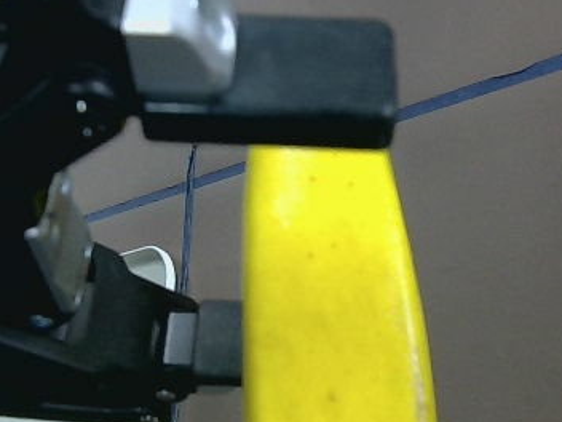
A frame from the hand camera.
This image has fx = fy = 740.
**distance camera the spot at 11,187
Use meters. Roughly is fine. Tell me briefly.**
Close to 0.13 m.

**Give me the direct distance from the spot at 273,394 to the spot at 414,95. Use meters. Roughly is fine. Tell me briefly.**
That's roughly 0.41 m.

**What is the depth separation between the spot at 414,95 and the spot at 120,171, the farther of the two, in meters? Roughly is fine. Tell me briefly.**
Roughly 0.23 m farther from the camera.

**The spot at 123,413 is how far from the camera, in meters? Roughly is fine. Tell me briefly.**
It's 0.21 m away.

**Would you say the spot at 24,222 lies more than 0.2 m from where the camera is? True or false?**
false

